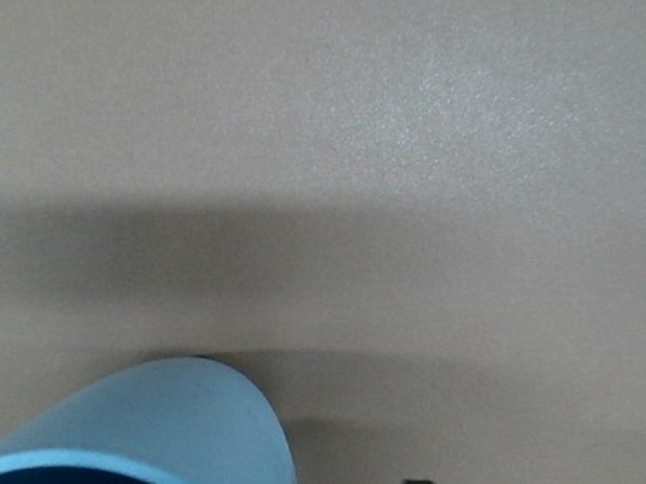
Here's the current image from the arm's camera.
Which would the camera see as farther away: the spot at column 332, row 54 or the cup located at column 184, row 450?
The spot at column 332, row 54
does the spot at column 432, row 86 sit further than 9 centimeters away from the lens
Yes
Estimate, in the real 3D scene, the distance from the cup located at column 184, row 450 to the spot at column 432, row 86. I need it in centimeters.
Around 12.2 centimeters
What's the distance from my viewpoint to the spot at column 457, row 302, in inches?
Around 7.9 inches
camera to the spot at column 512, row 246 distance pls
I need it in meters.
Around 0.198 meters
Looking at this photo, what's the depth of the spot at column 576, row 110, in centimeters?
Around 19.4 centimeters
